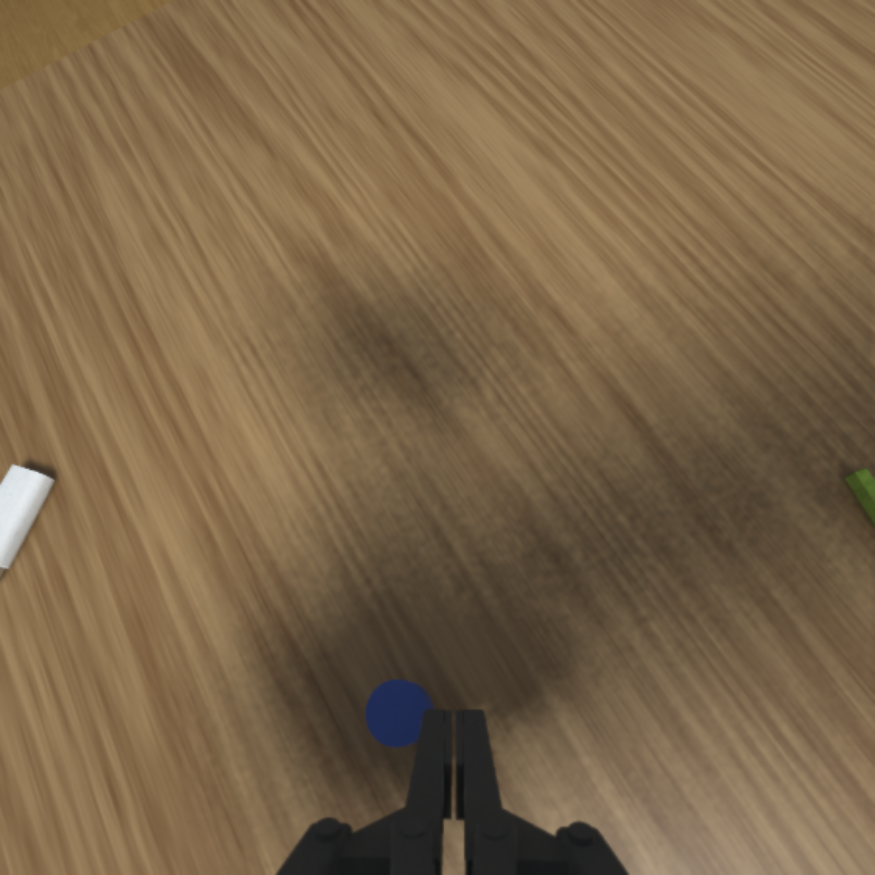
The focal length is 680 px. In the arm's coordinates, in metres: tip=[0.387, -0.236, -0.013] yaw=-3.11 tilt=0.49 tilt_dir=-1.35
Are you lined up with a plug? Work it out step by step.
Plug: at (19, 508)
Spot straight below the gripper: (462, 732)
Error right in the image: about -0.143 m
Error up in the image: about 0.066 m
Image right, in the arm's axes = (cos(yaw), sin(yaw)) = (cos(-3.11), sin(-3.11)) = (-1.000, -0.032)
Image up, in the arm's axes = (-sin(yaw), cos(yaw)) = (0.032, -1.000)
Move = error right * image right + error up * image up = -0.143 * (-1.000, -0.032) + 0.066 * (0.032, -1.000) = (0.145, -0.061) m
New position = tip + move = (0.387, -0.236) + (0.145, -0.061) = (0.532, -0.297) m
Distance to move = sqrt(0.145^2 + (-0.061)^2) = 0.157 m
Lined up (within 0.02 m)? 0.157 >= 0.02, so no
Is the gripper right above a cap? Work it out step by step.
Cap: at (397, 711)
Spot straight below the gripper: (462, 732)
Error right in the image: about -0.016 m
Error up in the image: about 0.006 m
Image right, in the arm's axes = (cos(yaw), sin(yaw)) = (cos(-3.11), sin(-3.11)) = (-1.000, -0.032)
Image up, in the arm's axes = (-sin(yaw), cos(yaw)) = (0.032, -1.000)
Move = error right * image right + error up * image up = -0.016 * (-1.000, -0.032) + 0.006 * (0.032, -1.000) = (0.016, -0.005) m
New position = tip + move = (0.387, -0.236) + (0.016, -0.005) = (0.403, -0.241) m
Distance to move = sqrt(0.016^2 + (-0.005)^2) = 0.017 m
Lined up (within 0.02 m)? 0.017 < 0.02, so yes
